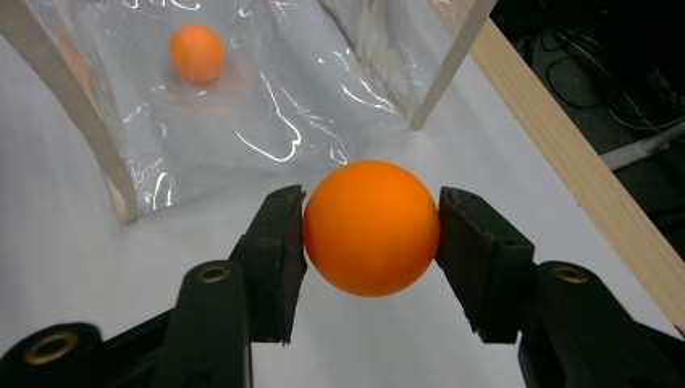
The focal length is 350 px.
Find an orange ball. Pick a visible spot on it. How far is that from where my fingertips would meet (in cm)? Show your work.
Where the fingertips would meet: pixel (369, 214), depth ~ 11.2 cm
Orange ball: pixel (196, 44), depth ~ 25.3 cm
Ahead = object depth - fingertip depth = 25.3 - 11.2 = 14.1 cm
Right of the fingertips ~ -11.4 cm
Down from the fingertips ~ -11.4 cm
Total distance = sqrt(ahead**2 + right**2 + down**2) = sqrt(14.1**2 + (-11.4)**2 + (-11.4)**2) = 21.4 cm
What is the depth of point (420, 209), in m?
0.083
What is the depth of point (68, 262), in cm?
20.6
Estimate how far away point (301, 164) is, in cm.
26.8
